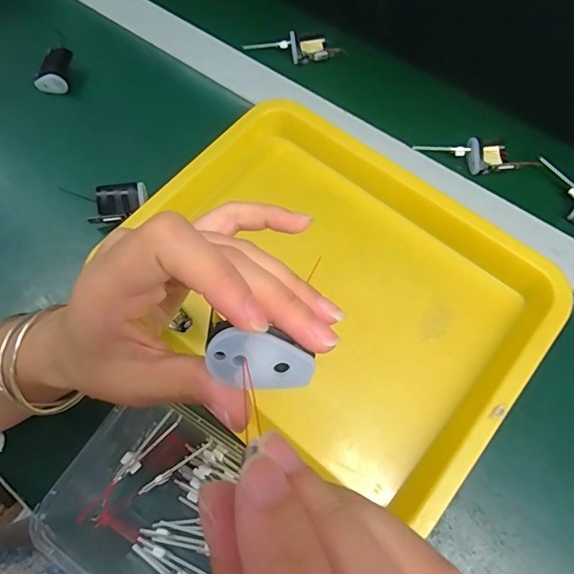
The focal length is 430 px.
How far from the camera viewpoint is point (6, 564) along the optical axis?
0.871 ft

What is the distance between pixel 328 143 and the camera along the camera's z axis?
404 mm

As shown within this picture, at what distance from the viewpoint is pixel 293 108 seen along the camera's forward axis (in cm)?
41.1

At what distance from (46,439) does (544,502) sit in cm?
37.6

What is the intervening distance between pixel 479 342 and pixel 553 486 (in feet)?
0.38

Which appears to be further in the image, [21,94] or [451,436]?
[21,94]

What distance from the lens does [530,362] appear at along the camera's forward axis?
0.32 m

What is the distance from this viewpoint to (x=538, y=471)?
31.9 centimetres

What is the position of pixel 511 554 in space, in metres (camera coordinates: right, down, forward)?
(0.157, 0.187, 0.299)

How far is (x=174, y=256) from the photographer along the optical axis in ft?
0.40

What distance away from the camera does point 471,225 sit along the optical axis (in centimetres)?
37.0

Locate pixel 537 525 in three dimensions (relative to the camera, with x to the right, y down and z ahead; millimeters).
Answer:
(179, 171, 306)

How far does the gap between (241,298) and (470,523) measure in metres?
0.28

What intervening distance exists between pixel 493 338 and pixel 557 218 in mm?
149

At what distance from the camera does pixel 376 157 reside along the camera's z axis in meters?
0.39

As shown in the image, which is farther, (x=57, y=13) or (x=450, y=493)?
(x=57, y=13)

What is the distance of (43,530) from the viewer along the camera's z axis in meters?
0.26

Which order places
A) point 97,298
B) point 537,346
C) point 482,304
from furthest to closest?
point 482,304
point 537,346
point 97,298

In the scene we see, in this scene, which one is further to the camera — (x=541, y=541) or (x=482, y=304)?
(x=482, y=304)

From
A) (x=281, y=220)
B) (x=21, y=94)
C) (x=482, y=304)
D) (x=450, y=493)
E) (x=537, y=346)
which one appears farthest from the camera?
(x=21, y=94)

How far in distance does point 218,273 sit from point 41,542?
0.24 meters

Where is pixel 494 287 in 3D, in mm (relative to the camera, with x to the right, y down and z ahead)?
(176, 1, 363)

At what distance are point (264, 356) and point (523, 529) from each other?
0.935 ft
